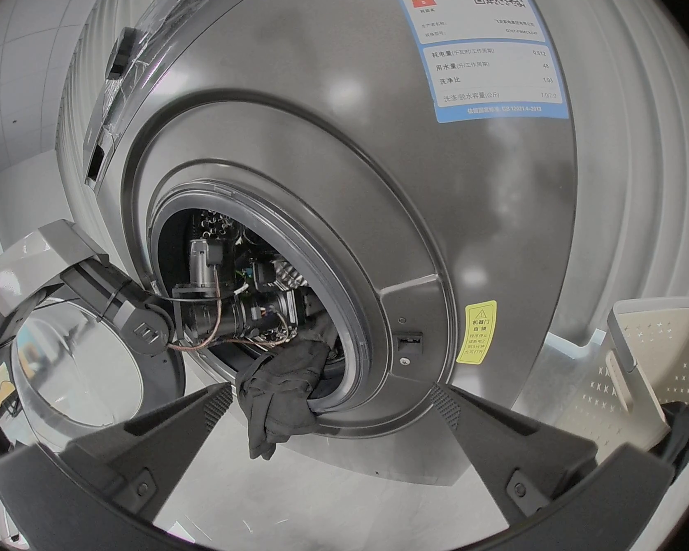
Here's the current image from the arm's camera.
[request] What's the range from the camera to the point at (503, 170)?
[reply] About 7.7 centimeters.
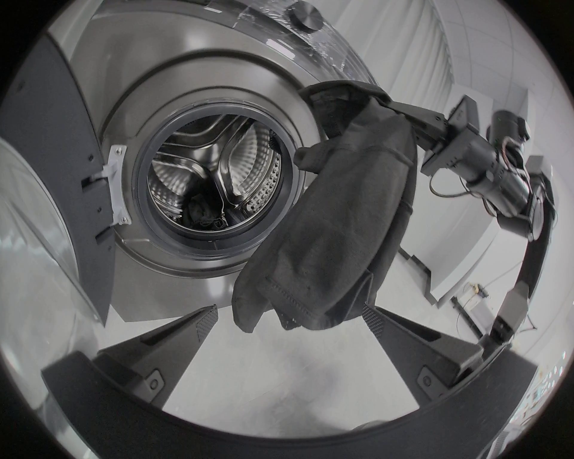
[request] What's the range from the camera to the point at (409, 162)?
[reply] About 10.8 centimeters.
